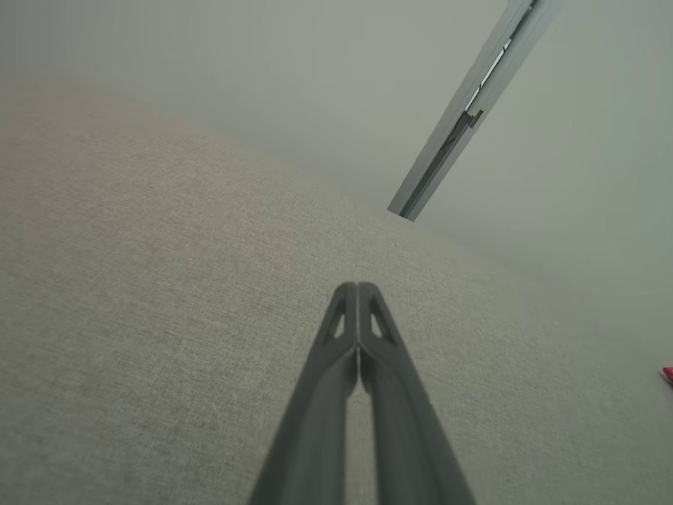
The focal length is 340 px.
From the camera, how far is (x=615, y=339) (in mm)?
416

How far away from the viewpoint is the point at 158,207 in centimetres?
25.0

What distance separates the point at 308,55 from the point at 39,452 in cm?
64.4

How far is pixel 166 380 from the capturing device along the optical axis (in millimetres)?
160

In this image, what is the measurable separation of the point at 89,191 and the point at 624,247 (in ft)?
3.04

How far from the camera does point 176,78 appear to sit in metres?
0.67

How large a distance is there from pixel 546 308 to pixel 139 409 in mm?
418

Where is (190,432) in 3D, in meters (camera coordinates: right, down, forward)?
(-0.062, 0.077, 0.148)

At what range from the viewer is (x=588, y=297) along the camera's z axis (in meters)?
0.78

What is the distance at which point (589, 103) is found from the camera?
58.3cm

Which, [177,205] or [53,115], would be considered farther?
[53,115]

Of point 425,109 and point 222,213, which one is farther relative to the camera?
point 425,109

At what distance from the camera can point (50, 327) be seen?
159 mm

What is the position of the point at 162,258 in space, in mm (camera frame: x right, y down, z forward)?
(-103, 4, 214)

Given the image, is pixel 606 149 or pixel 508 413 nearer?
pixel 508 413

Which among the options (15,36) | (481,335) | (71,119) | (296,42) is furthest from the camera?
(15,36)

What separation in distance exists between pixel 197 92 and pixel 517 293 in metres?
0.66

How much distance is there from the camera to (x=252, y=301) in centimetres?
21.4

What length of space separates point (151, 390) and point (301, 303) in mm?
98

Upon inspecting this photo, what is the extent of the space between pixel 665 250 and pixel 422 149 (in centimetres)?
59.2

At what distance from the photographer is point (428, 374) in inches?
8.75

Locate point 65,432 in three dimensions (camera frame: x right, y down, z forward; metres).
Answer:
(-0.103, 0.068, 0.132)

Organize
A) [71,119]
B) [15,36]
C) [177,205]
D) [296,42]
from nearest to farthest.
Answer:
[177,205] < [71,119] < [296,42] < [15,36]
